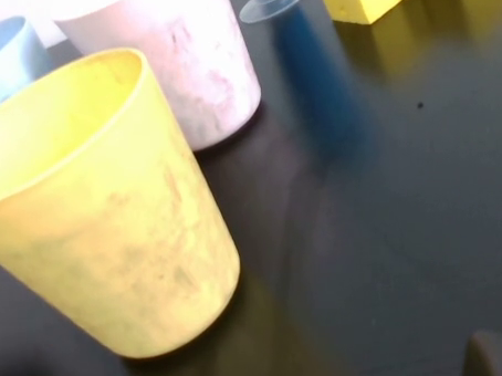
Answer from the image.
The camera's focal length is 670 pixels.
If the camera faces along -z, as in OpenGL, which would have the smaller z coordinate, the blue cup at (2,58) or the yellow cup at (76,185)? the blue cup
A robot must accept the correct claim about distance to the camera. Which does it accept: the blue cup at (2,58) is nearer or the yellow cup at (76,185) is nearer? the yellow cup is nearer
Which vertical edge of the picture, left or right, is furthest from the blue cup at (2,58)? right
Assuming grippers parked at each side edge of the image and the closer one picks things up, will the right gripper pick up the yellow cup at (76,185)? no
